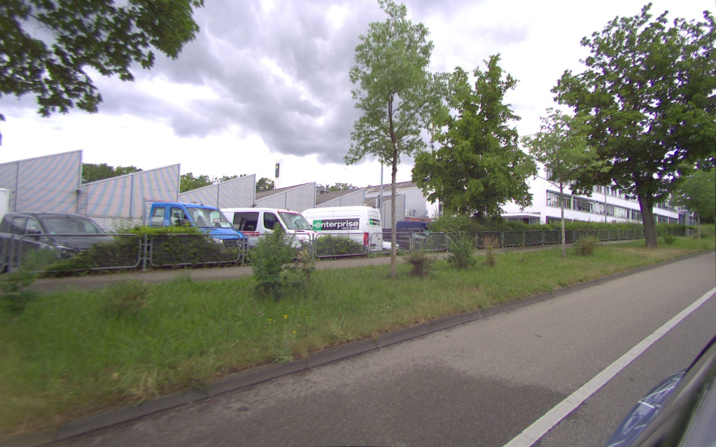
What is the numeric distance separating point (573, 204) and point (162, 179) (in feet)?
192

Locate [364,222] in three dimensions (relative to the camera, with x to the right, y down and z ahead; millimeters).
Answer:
(537, 137, 17154)

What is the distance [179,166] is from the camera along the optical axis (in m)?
42.1

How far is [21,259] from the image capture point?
7.73 m

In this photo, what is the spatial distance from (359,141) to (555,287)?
512cm

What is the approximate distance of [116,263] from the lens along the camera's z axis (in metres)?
9.04

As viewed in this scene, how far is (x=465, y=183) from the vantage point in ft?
63.6

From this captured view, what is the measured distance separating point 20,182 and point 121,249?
117 feet

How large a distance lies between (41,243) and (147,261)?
2105mm

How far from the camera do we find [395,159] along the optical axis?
779 cm

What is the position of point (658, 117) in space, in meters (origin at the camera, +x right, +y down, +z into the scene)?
(16.64, -5.35, 20.18)

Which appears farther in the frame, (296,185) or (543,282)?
(296,185)

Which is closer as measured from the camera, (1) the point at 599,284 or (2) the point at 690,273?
(1) the point at 599,284

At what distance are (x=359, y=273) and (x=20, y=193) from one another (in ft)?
132

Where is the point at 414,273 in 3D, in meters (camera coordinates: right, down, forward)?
(1.32, 1.14, 8.01)

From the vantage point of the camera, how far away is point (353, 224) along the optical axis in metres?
17.3

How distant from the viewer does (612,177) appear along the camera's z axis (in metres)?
21.5

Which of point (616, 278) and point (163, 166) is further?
point (163, 166)

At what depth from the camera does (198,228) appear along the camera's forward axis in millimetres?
12128

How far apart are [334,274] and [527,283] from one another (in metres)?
4.09

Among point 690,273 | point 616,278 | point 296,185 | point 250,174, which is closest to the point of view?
point 616,278

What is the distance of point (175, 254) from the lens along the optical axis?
9.71m

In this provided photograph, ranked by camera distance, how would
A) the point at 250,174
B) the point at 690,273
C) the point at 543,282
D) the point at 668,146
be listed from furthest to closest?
the point at 250,174 > the point at 668,146 > the point at 690,273 > the point at 543,282
